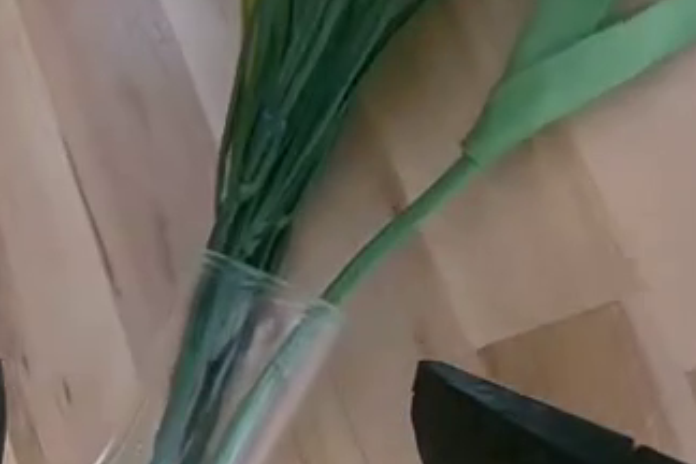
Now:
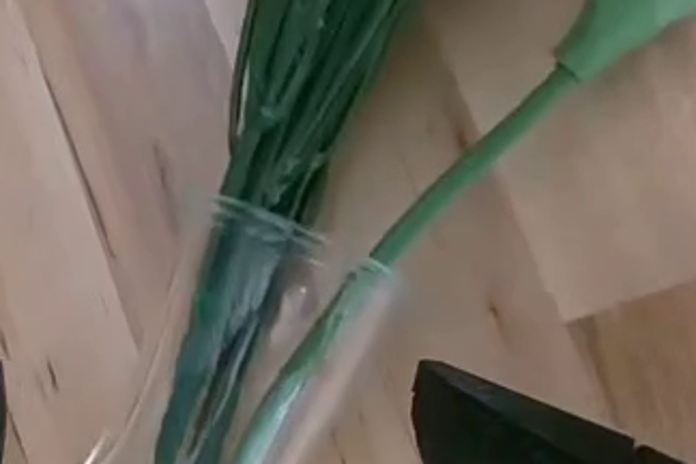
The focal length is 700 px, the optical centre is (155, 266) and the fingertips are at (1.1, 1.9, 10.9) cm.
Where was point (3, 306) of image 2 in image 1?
[25, 333]
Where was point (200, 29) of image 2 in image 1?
[192, 113]
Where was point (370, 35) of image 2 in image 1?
[322, 131]
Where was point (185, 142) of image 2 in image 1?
[179, 203]
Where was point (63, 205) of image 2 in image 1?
[77, 251]
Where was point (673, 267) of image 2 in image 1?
[553, 306]
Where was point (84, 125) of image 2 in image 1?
[97, 189]
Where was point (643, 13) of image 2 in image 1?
[523, 119]
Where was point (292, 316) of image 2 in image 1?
[262, 343]
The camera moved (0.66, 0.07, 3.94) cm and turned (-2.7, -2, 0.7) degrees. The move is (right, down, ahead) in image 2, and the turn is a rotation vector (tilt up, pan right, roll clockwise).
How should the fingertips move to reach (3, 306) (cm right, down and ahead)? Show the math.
Match in image 1: (25, 333)
Lens distortion: small
Without the rotation = (25, 333) rotated by (2.7, 2, -0.7) degrees = (51, 301)
Disparity in x = 51 - 3 = 48 px
Pixels from centre = 51 - 155 = -104 px
Depth = (focal length × move right - pixels from centre × move ahead) / disparity = (700 × 0.66 - (-104) × 3.94) / 48 = (462 - (-409.76)) / 48 = 871.76 / 48 = 18.2 cm
Right of the camera = (x - centre x) × depth / focal length = (3 - 155) × 18.2 / 700 = -4.0 cm
Down from the camera = (y - centre y) × depth / focal length = (306 - 266) × 18.2 / 700 = 1.0 cm
Offset = (right, down, depth) - fingertips = (-4.0, 1.0, 18.2) - (1.1, 1.9, 10.9) = (-5.1, -0.9, 7.3) cm
Would closing now pinch that exact spot? no
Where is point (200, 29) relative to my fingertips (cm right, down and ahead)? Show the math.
Match in image 1: (192, 113)
Lens distortion: small
Without the rotation = (192, 113) rotated by (2.7, 2, -0.7) degrees = (215, 77)
Disparity in y = 77 - 29 = 48 px
Pixels from centre = 77 - 266 = -189 px
Depth = (focal length × move down - pixels from centre × move ahead) / disparity = (700 × 0.07 - (-189) × 3.94) / 48 = (49 - (-744.66)) / 48 = 793.66 / 48 = 16.5 cm
Right of the camera = (x - centre x) × depth / focal length = (200 - 155) × 16.5 / 700 = 1.1 cm
Down from the camera = (y - centre y) × depth / focal length = (29 - 266) × 16.5 / 700 = -5.6 cm
Offset = (right, down, depth) - fingertips = (1.1, -5.6, 16.5) - (1.1, 1.9, 10.9) = (0.0, -7.5, 5.6) cm
Would closing now pinch that exact spot? no
